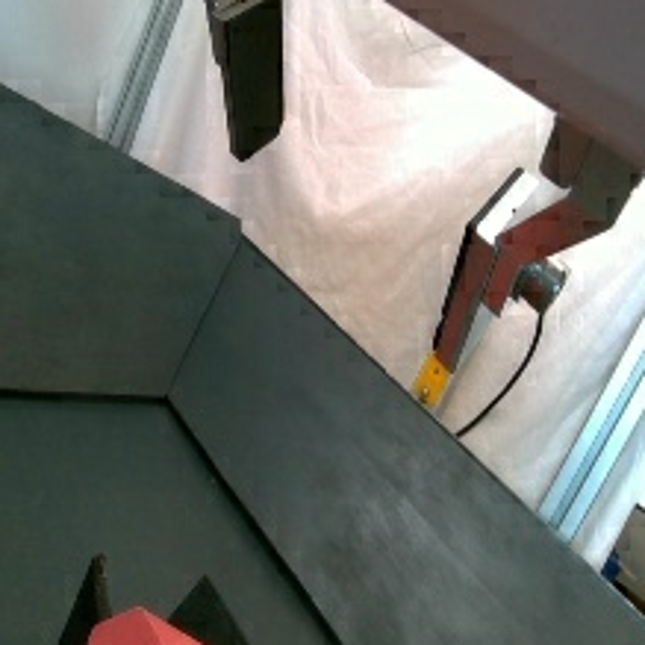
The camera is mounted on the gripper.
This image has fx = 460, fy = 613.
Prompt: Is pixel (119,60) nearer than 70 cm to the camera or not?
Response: Nope

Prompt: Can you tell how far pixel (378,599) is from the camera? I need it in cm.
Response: Approximately 40.9 cm.

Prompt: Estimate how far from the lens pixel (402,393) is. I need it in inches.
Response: Close to 20.8 in.

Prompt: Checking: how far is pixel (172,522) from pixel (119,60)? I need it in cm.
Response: Straight line: 85.0 cm.

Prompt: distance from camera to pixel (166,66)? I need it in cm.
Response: Its depth is about 94.6 cm.

